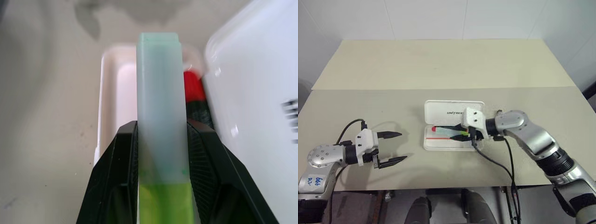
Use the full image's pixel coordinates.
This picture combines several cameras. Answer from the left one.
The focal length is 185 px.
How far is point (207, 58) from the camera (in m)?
0.161
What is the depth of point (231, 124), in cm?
13.3
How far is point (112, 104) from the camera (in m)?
0.147
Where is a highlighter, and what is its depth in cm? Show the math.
Pixel: (161, 135)
Opposite edges: (138, 129), (186, 127)
Size in pixels = sqrt((186 - 138)^2 + (129 - 127)^2) = 48 px
Actual size ≈ 2.3 cm
Depth = focal length * actual size / size in pixels = 185 * 2.3 / 48 = 8.9 cm
